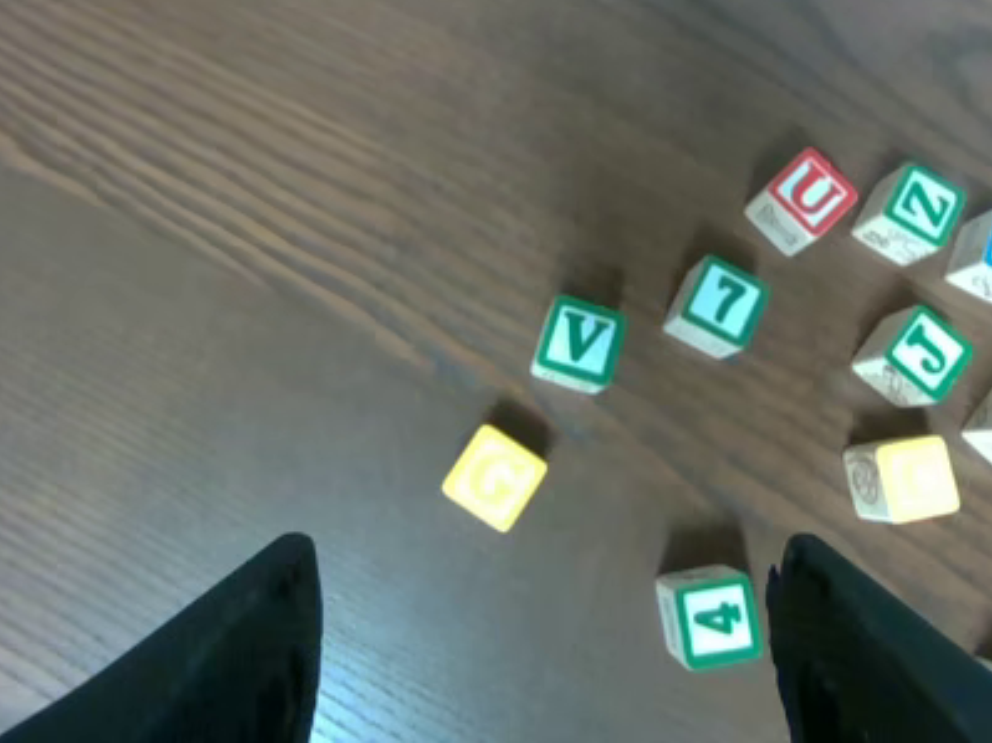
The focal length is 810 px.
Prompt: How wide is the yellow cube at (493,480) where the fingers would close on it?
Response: 3.1 centimetres.

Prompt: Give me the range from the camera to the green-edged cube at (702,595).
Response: 30.2 centimetres.

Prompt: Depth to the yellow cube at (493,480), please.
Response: 30.4 centimetres.

